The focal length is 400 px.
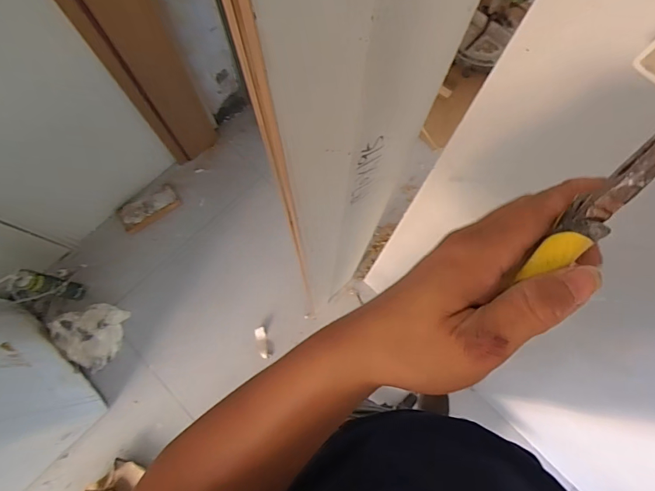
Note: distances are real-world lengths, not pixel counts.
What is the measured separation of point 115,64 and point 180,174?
56.1 cm

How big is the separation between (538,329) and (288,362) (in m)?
0.147

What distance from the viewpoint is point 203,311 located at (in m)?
1.439

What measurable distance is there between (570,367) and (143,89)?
148.5 cm

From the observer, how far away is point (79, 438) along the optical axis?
1151 millimetres

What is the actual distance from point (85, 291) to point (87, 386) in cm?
32.1

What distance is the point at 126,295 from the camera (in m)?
1.339

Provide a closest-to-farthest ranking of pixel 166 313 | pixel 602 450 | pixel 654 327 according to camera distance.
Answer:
pixel 654 327
pixel 602 450
pixel 166 313

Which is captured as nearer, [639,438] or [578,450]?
[639,438]

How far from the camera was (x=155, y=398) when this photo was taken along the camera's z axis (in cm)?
129.2

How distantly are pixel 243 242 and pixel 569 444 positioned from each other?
4.137 feet

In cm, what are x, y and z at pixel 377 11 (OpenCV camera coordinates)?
(2.4, -11.0, 18.6)

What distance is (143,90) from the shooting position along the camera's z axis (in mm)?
1104

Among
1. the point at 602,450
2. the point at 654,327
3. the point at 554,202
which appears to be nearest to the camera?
the point at 554,202

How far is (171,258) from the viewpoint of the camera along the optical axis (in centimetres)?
146.0

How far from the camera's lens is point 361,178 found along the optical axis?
1.434 feet

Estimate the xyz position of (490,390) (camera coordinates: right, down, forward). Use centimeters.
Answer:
(55.9, 49.9, 135.6)

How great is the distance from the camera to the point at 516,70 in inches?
13.58

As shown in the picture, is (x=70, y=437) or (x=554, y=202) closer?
(x=554, y=202)

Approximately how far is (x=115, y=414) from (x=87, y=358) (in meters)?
0.197

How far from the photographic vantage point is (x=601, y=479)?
1.139 metres

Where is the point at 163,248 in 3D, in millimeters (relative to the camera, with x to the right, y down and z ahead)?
(-606, 10, 1460)
